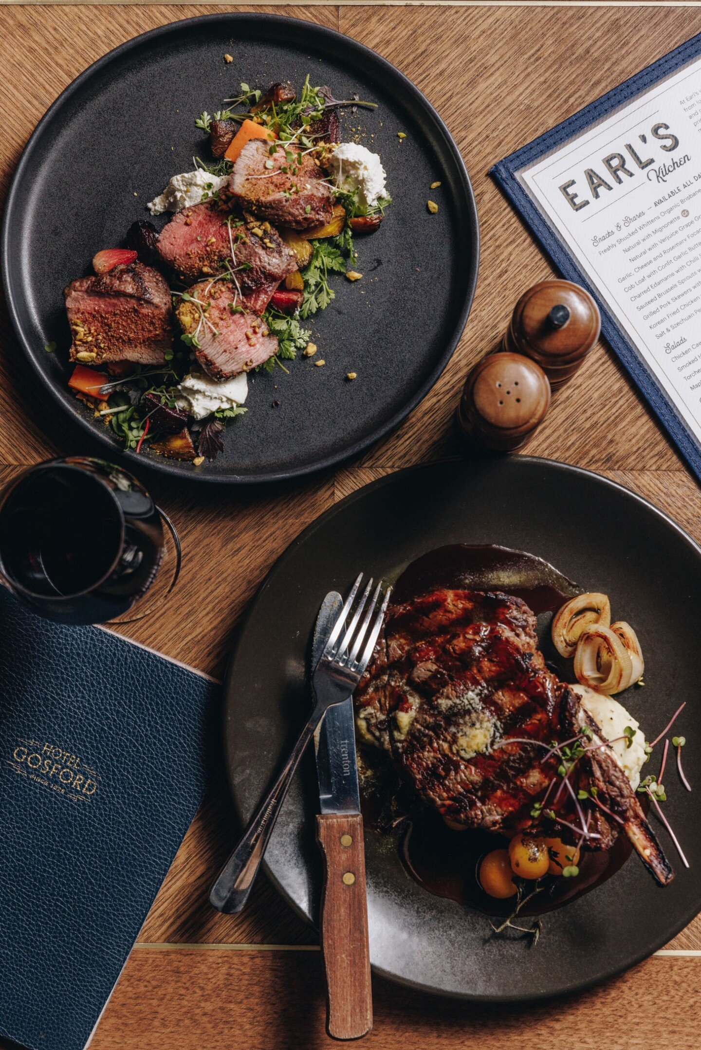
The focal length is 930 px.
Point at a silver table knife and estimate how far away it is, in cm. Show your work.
Pixel: (342, 859)
Edge pixels: (327, 594), (352, 1039)
Size in pixels = √((352 - 327)² + (1039 - 594)²) = 446 px
True size ≈ 22.3 cm
Depth = focal length × true size / size in pixels = 930 × 22.3 / 446 = 46.5 cm
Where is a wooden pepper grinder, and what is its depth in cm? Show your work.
Pixel: (554, 328)
Edge pixels: (551, 386), (560, 280)
Size in pixels = √((560 - 551)² + (386 - 280)²) = 106 px
True size ≈ 4.9 cm
Depth = focal length × true size / size in pixels = 930 × 4.9 / 106 = 43.0 cm
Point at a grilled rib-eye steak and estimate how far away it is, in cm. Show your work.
Pixel: (485, 706)
Edge pixels: (384, 627), (664, 882)
Size in pixels = √((664 - 384)² + (882 - 627)²) = 379 px
True size ≈ 18.7 cm
Depth = focal length × true size / size in pixels = 930 × 18.7 / 379 = 45.9 cm
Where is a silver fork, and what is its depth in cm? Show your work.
Pixel: (326, 693)
Edge pixels: (219, 911), (379, 583)
Size in pixels = √((379 - 219)² + (911 - 583)²) = 365 px
True size ≈ 18.6 cm
Depth = focal length × true size / size in pixels = 930 × 18.6 / 365 = 47.4 cm
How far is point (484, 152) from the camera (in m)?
0.511
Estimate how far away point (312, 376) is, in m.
0.496
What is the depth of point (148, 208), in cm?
49.5
